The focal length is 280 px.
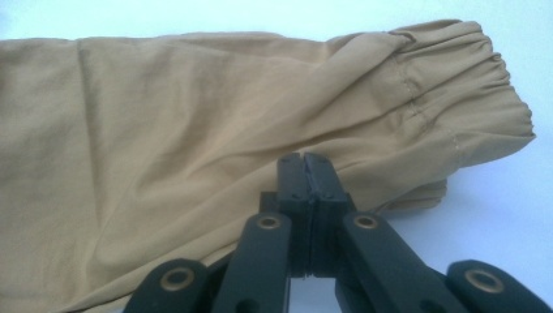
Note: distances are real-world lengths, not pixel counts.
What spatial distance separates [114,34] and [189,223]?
0.197 meters

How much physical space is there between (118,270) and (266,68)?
14.6 cm

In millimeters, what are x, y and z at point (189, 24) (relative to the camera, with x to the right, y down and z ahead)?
(-73, -112, 240)

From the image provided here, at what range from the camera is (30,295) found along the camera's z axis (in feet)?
0.492

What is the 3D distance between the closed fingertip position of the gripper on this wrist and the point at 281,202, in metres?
0.035

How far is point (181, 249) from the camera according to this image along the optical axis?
135 millimetres

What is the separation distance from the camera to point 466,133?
12.8 cm

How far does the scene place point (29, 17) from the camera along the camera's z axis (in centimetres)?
26.2

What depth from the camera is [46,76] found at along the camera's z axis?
202 millimetres

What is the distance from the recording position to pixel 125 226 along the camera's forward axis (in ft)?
0.516

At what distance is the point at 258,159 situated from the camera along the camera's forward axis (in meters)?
0.163

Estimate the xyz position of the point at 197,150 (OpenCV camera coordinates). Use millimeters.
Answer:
(-49, -4, 177)

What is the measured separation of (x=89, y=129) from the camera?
18.6 cm

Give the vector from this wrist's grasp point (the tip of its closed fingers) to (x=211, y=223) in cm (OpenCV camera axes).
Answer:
(-4.0, 2.7, 2.7)

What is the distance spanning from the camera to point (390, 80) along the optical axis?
162 mm

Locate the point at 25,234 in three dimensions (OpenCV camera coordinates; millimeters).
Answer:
(-149, 46, 167)

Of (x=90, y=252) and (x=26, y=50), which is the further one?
(x=26, y=50)

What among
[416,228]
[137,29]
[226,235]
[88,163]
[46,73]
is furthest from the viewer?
[137,29]

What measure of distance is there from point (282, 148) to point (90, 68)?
0.152 metres

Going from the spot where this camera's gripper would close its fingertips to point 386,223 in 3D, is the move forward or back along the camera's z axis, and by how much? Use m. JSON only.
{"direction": "back", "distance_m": 0.043}

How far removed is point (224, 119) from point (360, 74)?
0.087m

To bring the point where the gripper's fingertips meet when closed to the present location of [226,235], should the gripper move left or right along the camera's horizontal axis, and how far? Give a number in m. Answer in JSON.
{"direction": "left", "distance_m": 0.032}

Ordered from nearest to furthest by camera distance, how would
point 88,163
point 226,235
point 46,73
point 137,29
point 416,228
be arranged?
point 226,235 < point 416,228 < point 88,163 < point 46,73 < point 137,29

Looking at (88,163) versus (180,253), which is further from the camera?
(88,163)

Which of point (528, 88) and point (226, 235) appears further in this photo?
point (528, 88)

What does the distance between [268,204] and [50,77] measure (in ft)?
0.685

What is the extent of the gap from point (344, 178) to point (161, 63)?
0.489 ft
